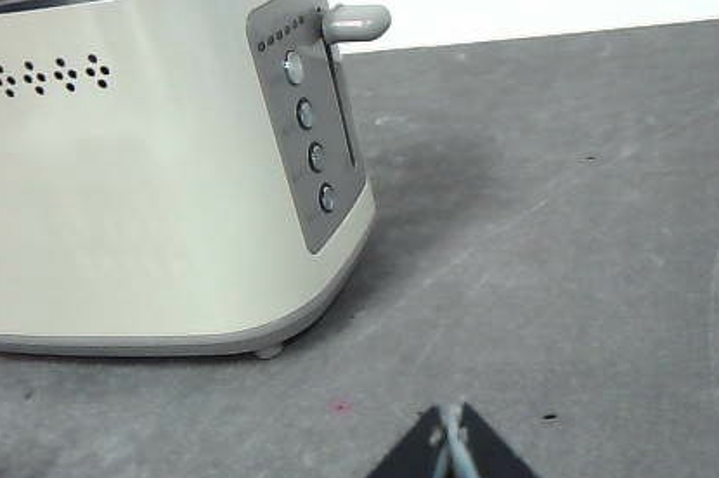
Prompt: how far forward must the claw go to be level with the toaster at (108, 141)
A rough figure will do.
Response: About 20 centimeters

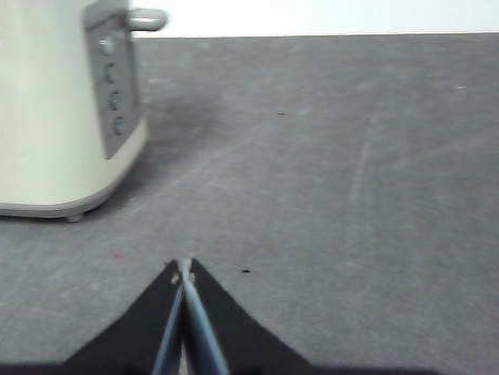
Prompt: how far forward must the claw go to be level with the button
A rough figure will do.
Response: About 27 centimeters

